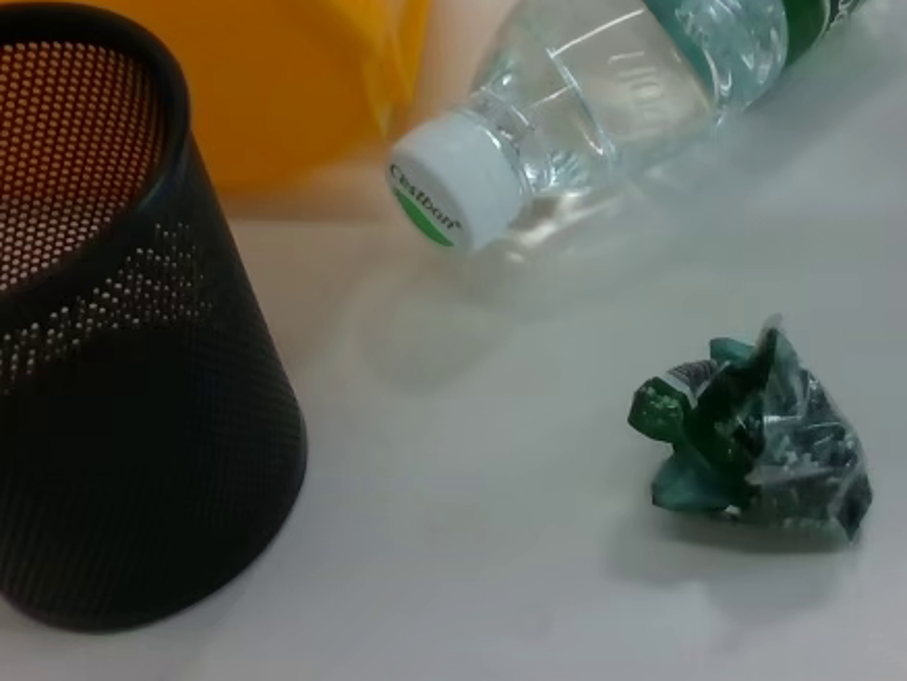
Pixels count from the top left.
the cap at (456, 183) breadth: 1.1 inches.
the cap at (456, 183) camera range: 11.0 inches.
the bottle at (674, 15) camera range: 11.7 inches.
